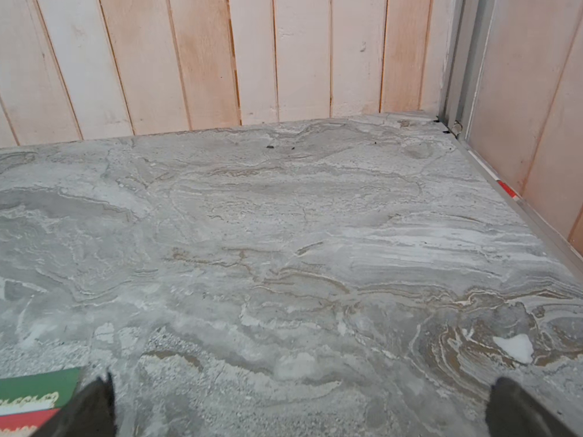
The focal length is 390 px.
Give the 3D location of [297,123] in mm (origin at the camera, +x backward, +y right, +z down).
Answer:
(-476, 8, -113)

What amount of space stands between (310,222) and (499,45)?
275 millimetres

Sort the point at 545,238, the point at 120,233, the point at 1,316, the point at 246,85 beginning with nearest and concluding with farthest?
1. the point at 1,316
2. the point at 545,238
3. the point at 120,233
4. the point at 246,85

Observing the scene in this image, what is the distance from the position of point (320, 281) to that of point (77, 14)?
37.6 cm

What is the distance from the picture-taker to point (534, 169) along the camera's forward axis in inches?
14.30

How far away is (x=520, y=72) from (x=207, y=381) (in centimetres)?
37.7

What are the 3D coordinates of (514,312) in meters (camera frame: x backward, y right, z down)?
(-0.249, 0.143, 0.055)

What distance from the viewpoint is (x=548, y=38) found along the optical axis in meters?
0.325

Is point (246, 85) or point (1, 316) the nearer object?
point (1, 316)

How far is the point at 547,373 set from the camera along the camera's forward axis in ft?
0.716

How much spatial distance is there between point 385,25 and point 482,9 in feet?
0.338

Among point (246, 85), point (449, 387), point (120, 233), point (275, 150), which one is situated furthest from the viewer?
point (246, 85)

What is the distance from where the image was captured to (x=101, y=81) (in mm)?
446

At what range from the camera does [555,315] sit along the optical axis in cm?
24.6

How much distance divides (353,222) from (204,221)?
0.420 ft

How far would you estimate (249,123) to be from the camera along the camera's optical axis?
479mm

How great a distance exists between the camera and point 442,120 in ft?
1.565

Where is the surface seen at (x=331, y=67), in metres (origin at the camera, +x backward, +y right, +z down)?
(-0.446, 0.048, -0.169)

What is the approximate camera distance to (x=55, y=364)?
0.242m

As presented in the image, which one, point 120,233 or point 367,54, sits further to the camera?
point 367,54

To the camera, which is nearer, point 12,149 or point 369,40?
point 369,40

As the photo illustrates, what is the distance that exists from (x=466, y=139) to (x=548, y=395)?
317 mm

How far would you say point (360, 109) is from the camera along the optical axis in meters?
0.474
